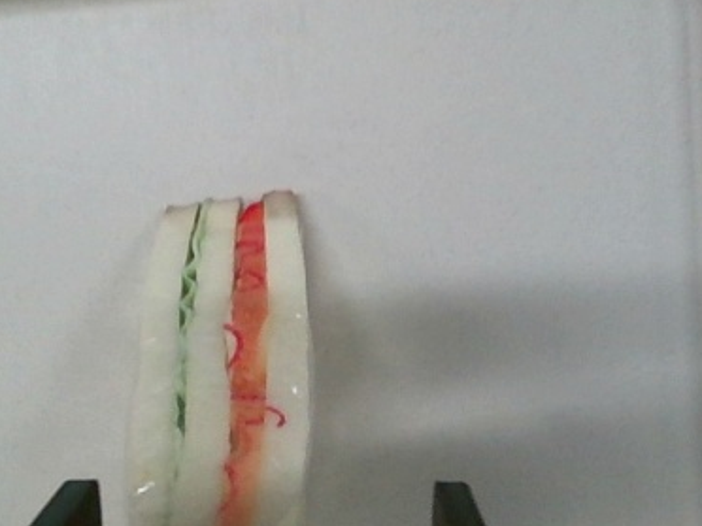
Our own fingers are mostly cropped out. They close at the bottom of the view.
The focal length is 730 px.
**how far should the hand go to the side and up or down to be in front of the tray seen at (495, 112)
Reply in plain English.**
7.2cm right and 9.2cm up, roughly.

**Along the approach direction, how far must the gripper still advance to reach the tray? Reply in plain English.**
Estimated 11.1cm.

